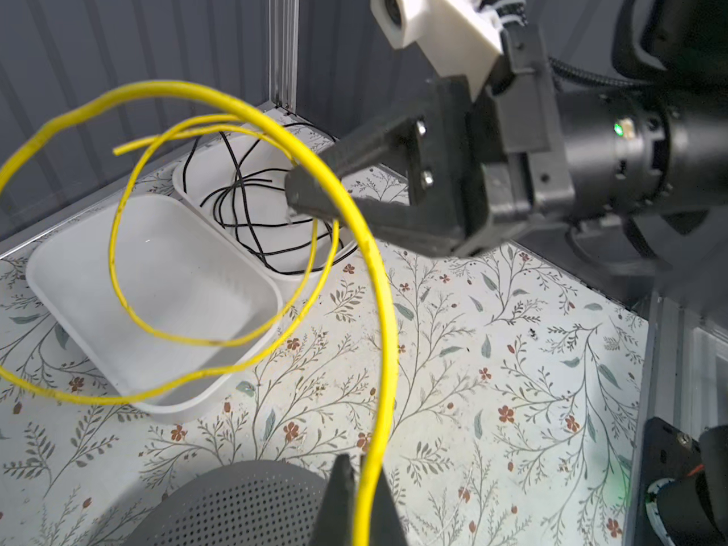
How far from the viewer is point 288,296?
447 mm

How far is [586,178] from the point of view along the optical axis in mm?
155

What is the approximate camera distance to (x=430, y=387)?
0.44 m

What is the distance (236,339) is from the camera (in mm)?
429

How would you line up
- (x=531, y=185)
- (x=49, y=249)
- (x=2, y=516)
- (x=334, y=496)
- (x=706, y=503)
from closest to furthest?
(x=334, y=496), (x=531, y=185), (x=2, y=516), (x=706, y=503), (x=49, y=249)

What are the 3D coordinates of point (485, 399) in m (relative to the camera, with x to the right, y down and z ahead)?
(0.137, 0.134, 0.445)

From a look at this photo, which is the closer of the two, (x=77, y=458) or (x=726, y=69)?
(x=726, y=69)

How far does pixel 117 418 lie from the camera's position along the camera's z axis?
36.4 centimetres

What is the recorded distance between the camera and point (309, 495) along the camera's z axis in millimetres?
299

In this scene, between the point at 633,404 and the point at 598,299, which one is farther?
the point at 598,299

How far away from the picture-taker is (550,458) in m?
0.42

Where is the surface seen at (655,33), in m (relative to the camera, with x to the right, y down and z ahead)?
(0.116, -0.089, 0.152)

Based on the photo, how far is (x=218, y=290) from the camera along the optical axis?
0.46 metres

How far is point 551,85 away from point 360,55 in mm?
582

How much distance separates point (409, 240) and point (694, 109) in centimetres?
12.2

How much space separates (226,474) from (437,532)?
19.9 centimetres

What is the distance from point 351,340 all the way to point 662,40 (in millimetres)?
372

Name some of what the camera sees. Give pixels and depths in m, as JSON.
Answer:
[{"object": "white tray", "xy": [91, 322], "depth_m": 0.407}]
